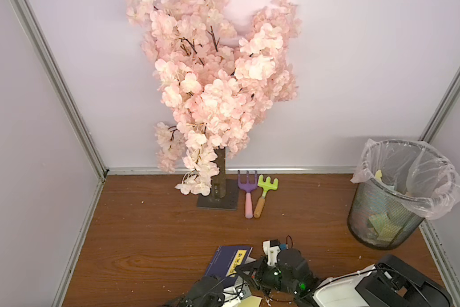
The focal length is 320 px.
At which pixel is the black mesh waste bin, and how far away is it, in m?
(378, 217), 0.941 m
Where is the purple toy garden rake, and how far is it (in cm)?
(248, 186), 118.7 cm
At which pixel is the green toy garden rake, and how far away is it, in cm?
(265, 186), 118.7 cm
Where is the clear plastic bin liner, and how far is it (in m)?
(417, 175), 0.949 m
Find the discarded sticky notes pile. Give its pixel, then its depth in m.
(387, 231), 0.917 m
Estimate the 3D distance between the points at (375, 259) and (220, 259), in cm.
47.9
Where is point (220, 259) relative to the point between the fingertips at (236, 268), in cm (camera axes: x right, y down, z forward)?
-4.7, -1.1, 7.5
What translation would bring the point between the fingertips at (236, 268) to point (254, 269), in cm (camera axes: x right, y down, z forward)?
4.6, -1.5, -9.0
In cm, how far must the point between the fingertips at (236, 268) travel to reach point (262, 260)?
10.7
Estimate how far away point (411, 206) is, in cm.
81.4
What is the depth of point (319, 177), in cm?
122.5
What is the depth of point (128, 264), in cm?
99.3
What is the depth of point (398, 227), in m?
0.912
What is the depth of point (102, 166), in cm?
125.1
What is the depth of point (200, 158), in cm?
76.6
